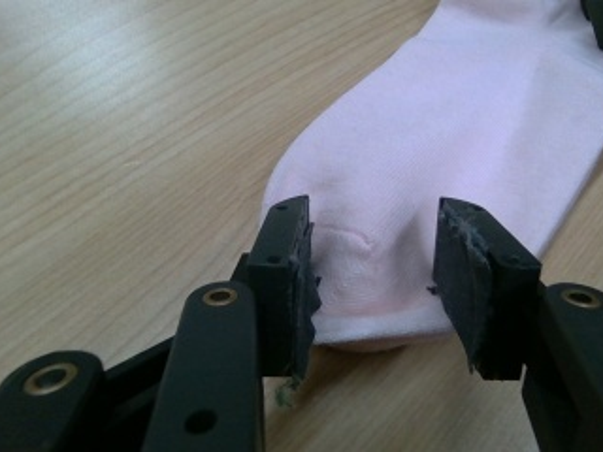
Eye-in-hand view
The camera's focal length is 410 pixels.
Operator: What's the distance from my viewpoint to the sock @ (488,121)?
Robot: ~0.123 metres
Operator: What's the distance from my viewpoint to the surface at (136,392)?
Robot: ~0.068 metres
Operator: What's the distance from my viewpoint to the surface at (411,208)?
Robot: ~0.103 metres
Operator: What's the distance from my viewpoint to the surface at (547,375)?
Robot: ~0.064 metres
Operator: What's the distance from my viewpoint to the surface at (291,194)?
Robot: ~0.105 metres
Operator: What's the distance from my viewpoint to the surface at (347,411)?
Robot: ~0.095 metres
